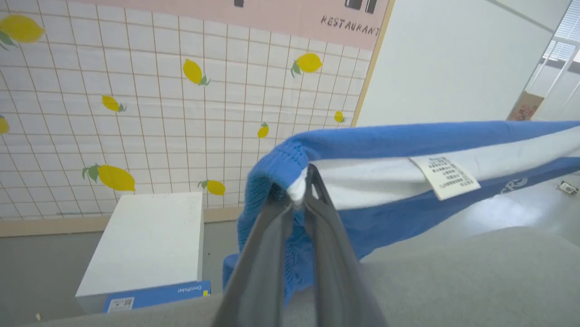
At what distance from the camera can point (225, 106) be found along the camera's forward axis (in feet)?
1.86

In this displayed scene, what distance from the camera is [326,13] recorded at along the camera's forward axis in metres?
0.53

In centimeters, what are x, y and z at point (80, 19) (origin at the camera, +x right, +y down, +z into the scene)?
(-39.5, -25.7, 39.7)

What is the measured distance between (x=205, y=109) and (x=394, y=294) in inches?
20.98

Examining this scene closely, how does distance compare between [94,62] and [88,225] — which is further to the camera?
[88,225]

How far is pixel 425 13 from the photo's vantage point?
756 millimetres

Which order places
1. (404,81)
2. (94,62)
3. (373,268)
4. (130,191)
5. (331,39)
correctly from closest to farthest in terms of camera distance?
(373,268)
(94,62)
(331,39)
(130,191)
(404,81)

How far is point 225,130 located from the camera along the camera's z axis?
60.0cm

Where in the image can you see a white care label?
(446, 177)

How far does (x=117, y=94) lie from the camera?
48.2cm

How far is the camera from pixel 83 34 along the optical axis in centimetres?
41.1

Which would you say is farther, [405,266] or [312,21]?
[312,21]

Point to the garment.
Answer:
(408, 140)

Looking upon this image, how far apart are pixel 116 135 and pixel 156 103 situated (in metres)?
0.13

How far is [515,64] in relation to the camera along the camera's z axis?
1006mm

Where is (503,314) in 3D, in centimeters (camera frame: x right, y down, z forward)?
(27.6, 20.5, 26.4)

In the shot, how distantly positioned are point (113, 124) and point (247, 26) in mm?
388

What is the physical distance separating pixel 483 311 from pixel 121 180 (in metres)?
0.79

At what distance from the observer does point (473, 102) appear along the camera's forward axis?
106.5 centimetres

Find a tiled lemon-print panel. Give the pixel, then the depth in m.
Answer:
(135,114), 0.514 m
